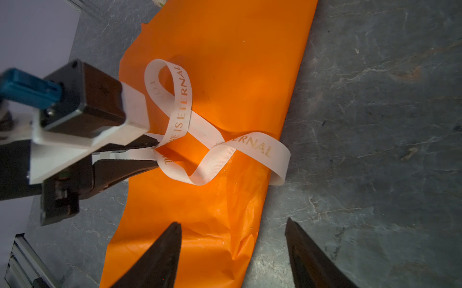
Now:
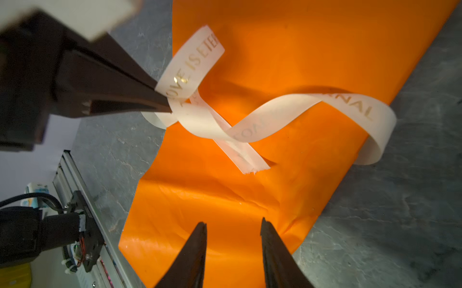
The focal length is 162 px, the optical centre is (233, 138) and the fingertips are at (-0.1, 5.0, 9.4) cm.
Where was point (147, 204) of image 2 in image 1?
[117, 266]
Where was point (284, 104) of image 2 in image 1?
[217, 154]
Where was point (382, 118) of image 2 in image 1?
[278, 154]
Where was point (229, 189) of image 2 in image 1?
[189, 229]
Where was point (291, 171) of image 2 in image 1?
[232, 200]
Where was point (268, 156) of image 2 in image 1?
[216, 192]
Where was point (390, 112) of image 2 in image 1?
[283, 147]
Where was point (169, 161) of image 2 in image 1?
[134, 217]
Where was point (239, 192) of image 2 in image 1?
[197, 230]
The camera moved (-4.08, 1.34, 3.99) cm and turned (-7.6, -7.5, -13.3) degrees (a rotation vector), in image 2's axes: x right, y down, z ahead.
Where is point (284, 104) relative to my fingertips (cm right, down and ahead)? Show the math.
In image 1: (217, 154)
Lens distortion: small
Without the rotation = (217, 154) rotated by (7.6, 7.5, 13.3) degrees = (237, 131)
Shift in x = 237 - 284 = -47 px
Pixels from centre = 237 - 233 = 4 px
Depth = (focal length * move right - pixels from centre * move ahead) / shift = (162 * (-4.08) - 4 * 3.99) / (-47) = (-660.96 - 15.96) / (-47) = -676.92 / (-47) = 14.4 cm
Right of the camera ~ 4.5 cm
Down from the camera ~ -2.8 cm
Offset = (right, down, depth) - fingertips = (4.5, -2.8, 14.4) - (-0.1, 5.0, 9.4) = (4.6, -7.8, 5.0) cm
Between the fingers? no
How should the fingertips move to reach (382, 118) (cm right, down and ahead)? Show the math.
In image 1: (278, 154)
Lens distortion: small
Without the rotation = (278, 154) rotated by (7.6, 7.5, 13.3) degrees = (299, 146)
Shift in x = 299 - 382 = -83 px
Pixels from centre = 299 - 233 = 66 px
Depth = (focal length * move right - pixels from centre * move ahead) / shift = (162 * (-4.08) - 66 * 3.99) / (-83) = (-660.96 - 263.34) / (-83) = -924.3 / (-83) = 11.1 cm
Right of the camera = (x - centre x) * depth / focal length = (382 - 233) * 11.1 / 162 = 10.2 cm
Down from the camera = (y - centre y) * depth / focal length = (118 - 138) * 11.1 / 162 = -1.4 cm
Offset = (right, down, depth) - fingertips = (10.2, -1.4, 11.1) - (-0.1, 5.0, 9.4) = (10.3, -6.4, 1.7) cm
Between the fingers? no
